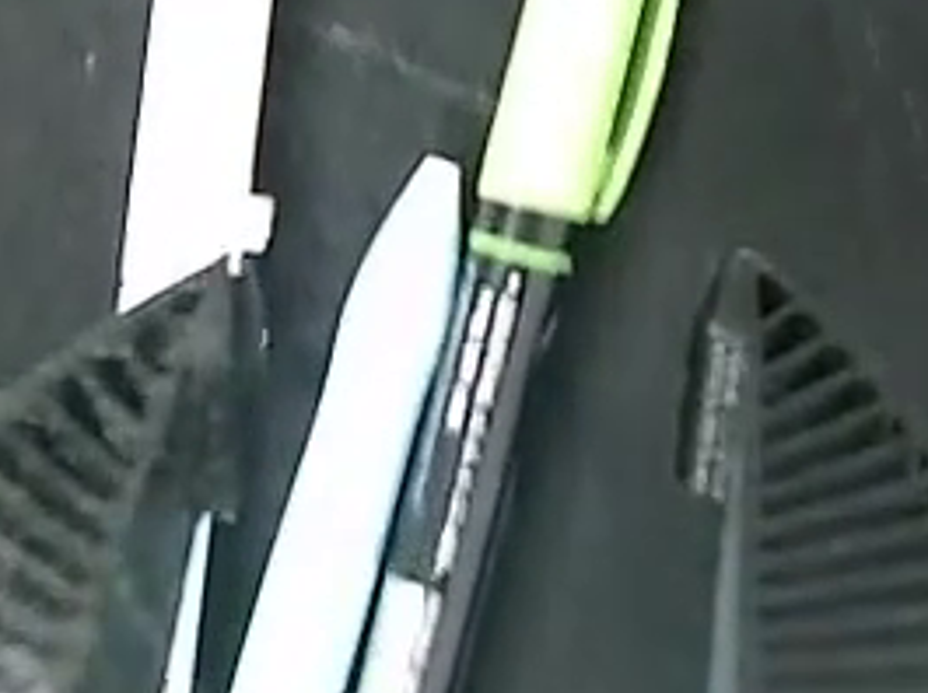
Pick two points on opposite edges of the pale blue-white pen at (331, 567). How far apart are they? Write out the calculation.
Actual span ~ 1.2 cm
Endpoints: (273, 549), (377, 581)
Span in pixels = sqrt((377 - 273)**2 + (581 - 549)**2) = 109 px
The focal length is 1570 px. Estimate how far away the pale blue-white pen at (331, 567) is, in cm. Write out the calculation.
Depth = focal length * actual span / span in pixels = 1570 * 1.2 / 109 = 17.3 cm
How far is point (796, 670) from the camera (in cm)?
9.1
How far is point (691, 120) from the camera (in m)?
0.171
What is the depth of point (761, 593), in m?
0.096
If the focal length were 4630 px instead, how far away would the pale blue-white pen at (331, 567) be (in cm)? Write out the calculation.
Depth = focal length * actual span / span in pixels = 4630 * 1.2 / 109 = 51.0 cm
